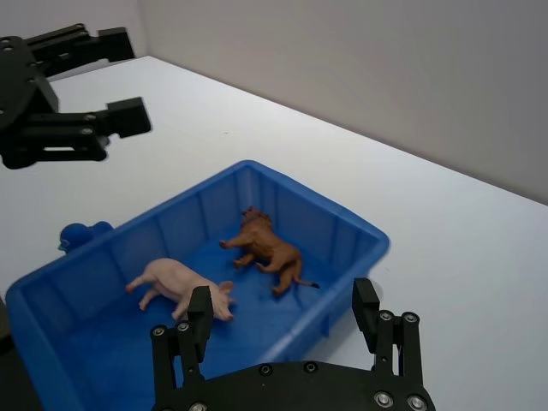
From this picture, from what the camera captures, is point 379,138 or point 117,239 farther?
point 379,138

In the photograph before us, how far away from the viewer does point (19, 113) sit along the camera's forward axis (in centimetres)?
16.8

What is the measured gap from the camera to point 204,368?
270mm

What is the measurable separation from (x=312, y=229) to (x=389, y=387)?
0.233 m

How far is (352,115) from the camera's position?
55.2cm

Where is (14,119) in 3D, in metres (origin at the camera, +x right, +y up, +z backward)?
(-0.128, 0.043, -0.166)

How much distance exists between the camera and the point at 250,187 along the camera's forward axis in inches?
14.69

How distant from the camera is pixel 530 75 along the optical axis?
14.51 inches

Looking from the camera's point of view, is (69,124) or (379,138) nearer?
(69,124)

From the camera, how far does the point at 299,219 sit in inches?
13.43

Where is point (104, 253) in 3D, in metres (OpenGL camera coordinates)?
(-0.140, -0.040, -0.281)

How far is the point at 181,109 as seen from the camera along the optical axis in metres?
0.619

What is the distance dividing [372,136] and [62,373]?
497mm

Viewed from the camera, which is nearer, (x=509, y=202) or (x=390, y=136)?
(x=509, y=202)

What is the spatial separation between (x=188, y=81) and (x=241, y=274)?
52.8 cm

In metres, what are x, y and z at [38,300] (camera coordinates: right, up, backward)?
(-0.177, -0.072, -0.253)

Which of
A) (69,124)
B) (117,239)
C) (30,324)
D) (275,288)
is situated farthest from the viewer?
(275,288)

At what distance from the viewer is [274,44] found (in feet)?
1.919

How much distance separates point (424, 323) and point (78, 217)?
39.3 cm

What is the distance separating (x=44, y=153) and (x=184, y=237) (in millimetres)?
175

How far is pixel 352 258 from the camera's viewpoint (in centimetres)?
31.2

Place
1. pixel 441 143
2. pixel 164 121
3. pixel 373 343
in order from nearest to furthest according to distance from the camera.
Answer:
pixel 373 343
pixel 441 143
pixel 164 121

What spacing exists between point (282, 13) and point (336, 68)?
4.98 inches
